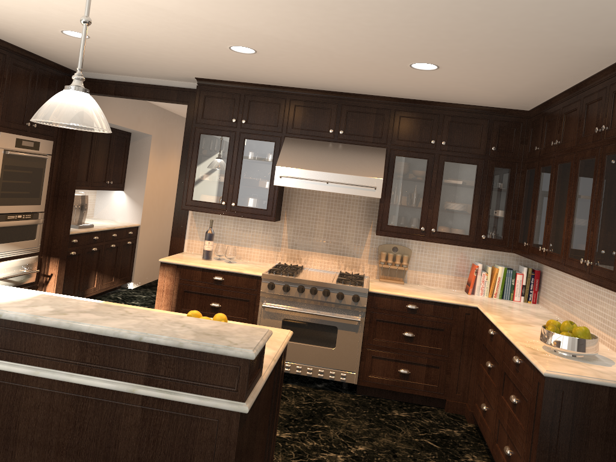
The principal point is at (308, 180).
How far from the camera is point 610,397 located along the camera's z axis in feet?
8.69

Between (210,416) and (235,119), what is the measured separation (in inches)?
135

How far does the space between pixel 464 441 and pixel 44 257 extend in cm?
423

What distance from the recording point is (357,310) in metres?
4.46

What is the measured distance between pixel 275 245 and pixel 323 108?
1404mm

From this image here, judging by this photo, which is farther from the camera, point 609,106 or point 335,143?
point 335,143

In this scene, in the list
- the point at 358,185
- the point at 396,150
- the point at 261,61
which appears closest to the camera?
the point at 261,61

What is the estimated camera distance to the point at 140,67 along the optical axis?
486 centimetres

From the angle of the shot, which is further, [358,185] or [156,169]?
[156,169]

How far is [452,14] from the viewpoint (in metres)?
2.56

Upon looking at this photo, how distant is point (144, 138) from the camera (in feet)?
24.5

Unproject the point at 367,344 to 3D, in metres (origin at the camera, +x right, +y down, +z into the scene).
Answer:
(0.50, 1.37, 4.46)

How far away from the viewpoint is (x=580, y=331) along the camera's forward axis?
297cm

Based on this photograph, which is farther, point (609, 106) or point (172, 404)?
point (609, 106)

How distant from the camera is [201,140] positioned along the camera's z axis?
5.01 meters

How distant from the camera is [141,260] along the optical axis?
24.9 feet

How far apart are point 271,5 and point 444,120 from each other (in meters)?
2.46

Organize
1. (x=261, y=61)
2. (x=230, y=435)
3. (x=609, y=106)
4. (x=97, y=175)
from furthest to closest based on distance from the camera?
1. (x=97, y=175)
2. (x=261, y=61)
3. (x=609, y=106)
4. (x=230, y=435)

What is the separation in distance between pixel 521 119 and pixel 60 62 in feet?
14.2

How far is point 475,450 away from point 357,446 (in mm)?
862

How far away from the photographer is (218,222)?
5.26 m

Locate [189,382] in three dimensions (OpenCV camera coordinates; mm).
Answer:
(-414, 706, 1861)

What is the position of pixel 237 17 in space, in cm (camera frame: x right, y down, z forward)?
(-40, -93, 301)
